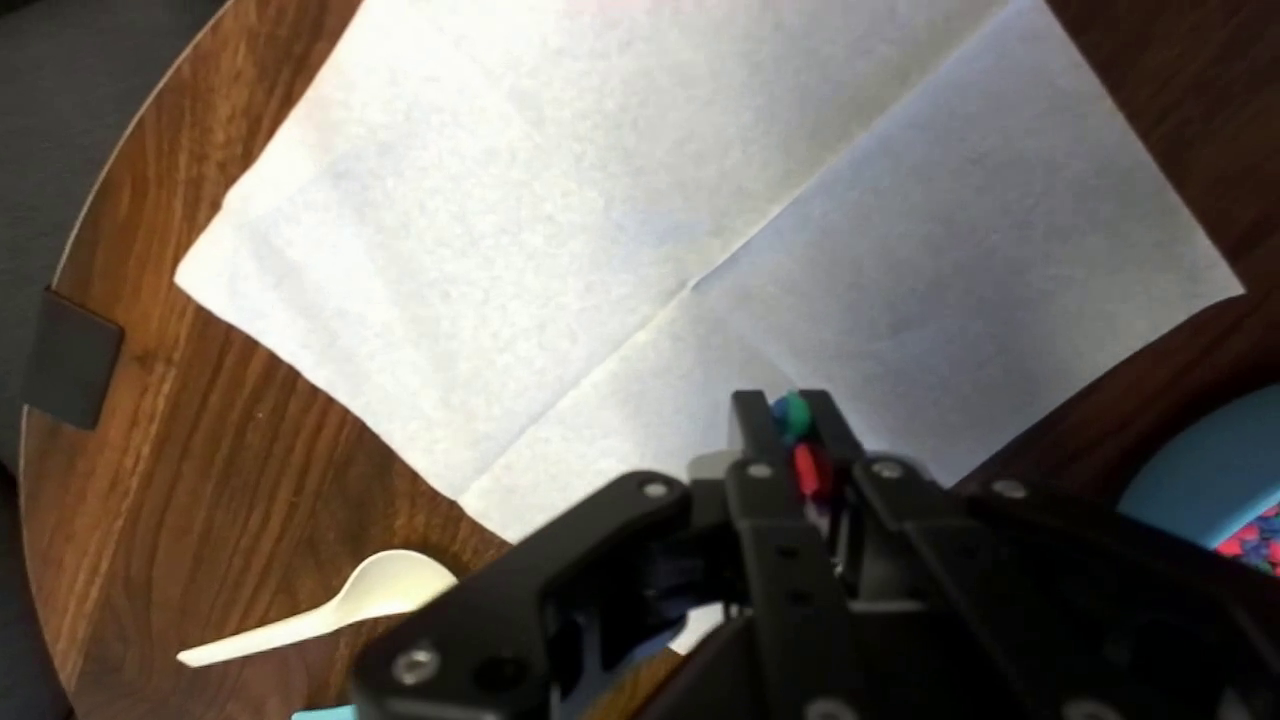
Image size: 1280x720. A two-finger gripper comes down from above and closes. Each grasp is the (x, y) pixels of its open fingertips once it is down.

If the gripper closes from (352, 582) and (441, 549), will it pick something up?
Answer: No

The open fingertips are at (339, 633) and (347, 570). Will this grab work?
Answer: No

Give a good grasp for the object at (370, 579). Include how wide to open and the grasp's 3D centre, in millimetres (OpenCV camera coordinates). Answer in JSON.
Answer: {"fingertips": [[309, 574], [376, 629]], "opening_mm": 37, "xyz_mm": [-125, 99, 304]}

